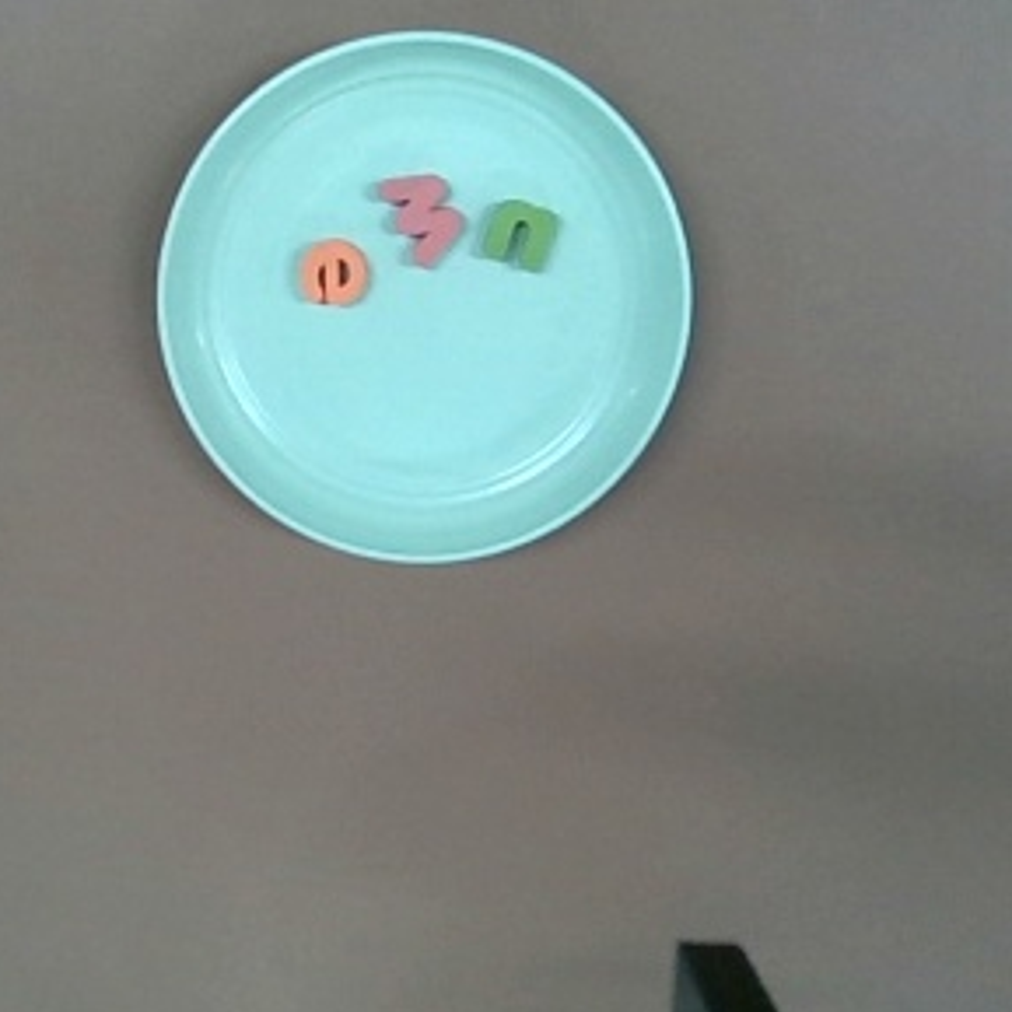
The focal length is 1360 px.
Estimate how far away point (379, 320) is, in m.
0.526
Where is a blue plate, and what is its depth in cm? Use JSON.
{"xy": [442, 418], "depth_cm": 53.5}
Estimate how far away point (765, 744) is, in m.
0.569
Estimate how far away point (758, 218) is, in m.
0.511
